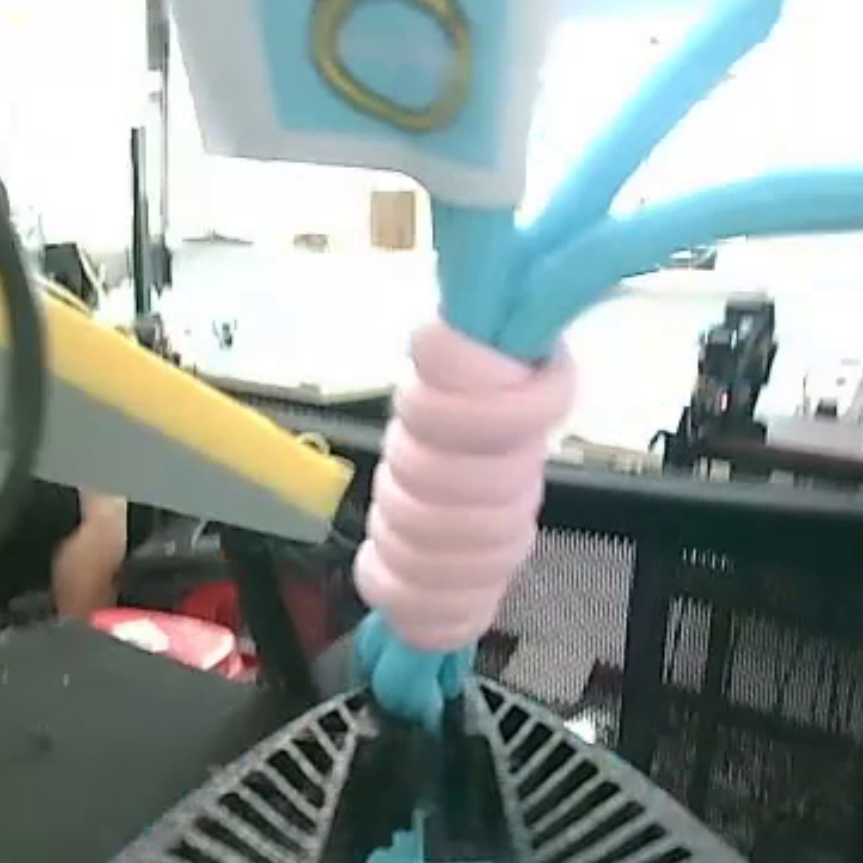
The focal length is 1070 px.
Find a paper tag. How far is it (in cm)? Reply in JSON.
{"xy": [350, 56], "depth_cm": 9.1}
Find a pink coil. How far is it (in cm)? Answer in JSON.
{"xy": [467, 438], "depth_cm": 10.6}
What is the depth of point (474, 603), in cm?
11.7
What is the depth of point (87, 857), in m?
0.499
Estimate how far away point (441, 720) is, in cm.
13.0
